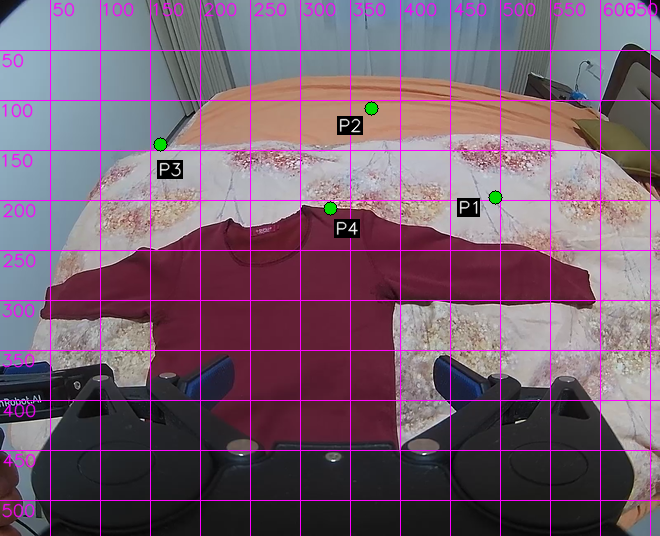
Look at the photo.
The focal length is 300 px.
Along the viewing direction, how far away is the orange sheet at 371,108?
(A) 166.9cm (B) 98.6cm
B
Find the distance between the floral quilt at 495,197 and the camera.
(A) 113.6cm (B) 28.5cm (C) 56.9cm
C
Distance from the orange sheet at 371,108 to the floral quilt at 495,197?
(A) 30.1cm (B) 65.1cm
B
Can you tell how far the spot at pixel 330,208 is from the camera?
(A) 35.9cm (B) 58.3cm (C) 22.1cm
B
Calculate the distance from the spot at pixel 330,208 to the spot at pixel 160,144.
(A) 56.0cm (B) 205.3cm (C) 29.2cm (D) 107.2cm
B
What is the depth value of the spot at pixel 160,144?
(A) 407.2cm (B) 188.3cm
B
